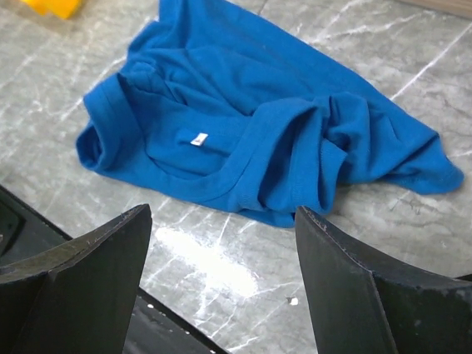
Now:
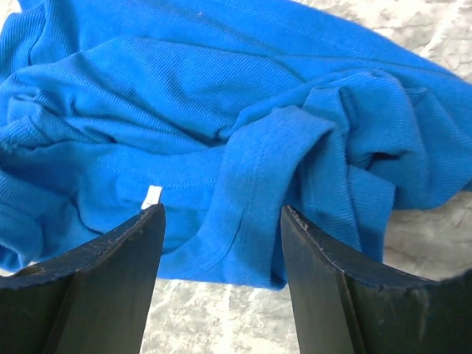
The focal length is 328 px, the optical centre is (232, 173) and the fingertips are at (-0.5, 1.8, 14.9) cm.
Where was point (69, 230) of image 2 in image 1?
[134, 156]
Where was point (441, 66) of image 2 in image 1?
[400, 107]
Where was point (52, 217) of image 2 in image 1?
[128, 143]
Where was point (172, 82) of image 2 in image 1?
[235, 75]
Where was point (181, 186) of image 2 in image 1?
[220, 135]
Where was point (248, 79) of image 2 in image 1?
[280, 85]
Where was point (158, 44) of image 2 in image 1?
[234, 54]
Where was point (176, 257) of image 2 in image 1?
[200, 183]
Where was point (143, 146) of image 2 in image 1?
[204, 110]
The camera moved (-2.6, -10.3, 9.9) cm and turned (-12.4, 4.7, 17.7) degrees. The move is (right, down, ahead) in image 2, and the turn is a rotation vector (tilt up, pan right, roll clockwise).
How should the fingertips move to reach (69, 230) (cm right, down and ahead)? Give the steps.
Match in image 1: (134, 156)
Lens distortion: small
Corrected for the turn = (134, 156) rotated by (12.4, -4.7, -17.7) degrees = (89, 120)
Disparity in y = 120 − 230 = -110 px
Pixels from centre = 120 − 173 = -53 px
Depth = (focal length × move down − pixels from centre × move ahead) ÷ disparity = (328 × (-10.3) − (-53) × 9.9) ÷ (-110) = (-3378.4 − (-524.7)) ÷ (-110) = -2853.7 ÷ (-110) = 25.9 cm
Right of the camera ≈ -13.0 cm
Down from the camera ≈ 4.6 cm
Offset = (right, down, depth) − fingertips = (-13.0, 4.6, 25.9) − (-0.5, 1.8, 14.9) = (-12.5, 2.8, 11.0) cm
Between the fingers? no
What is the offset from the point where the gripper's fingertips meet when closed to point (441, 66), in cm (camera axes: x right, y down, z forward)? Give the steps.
Match in image 1: (400, 107)
Lens distortion: small
Corrected for the turn = (400, 107) rotated by (12.4, -4.7, -17.7) degrees = (340, -14)
Disparity in x = 340 − 441 = -101 px
Pixels from centre = 340 − 232 = 108 px
Depth = (focal length × move right − pixels from centre × move ahead) ÷ disparity = (328 × (-2.6) − 108 × 9.9) ÷ (-101) = (-852.8 − 1069.2) ÷ (-101) = -1922 ÷ (-101) = 19.0 cm
Right of the camera ≈ 12.3 cm
Down from the camera ≈ -6.3 cm
Offset = (right, down, depth) − fingertips = (12.3, -6.3, 19.0) − (-0.5, 1.8, 14.9) = (12.8, -8.1, 4.1) cm
Between the fingers? no
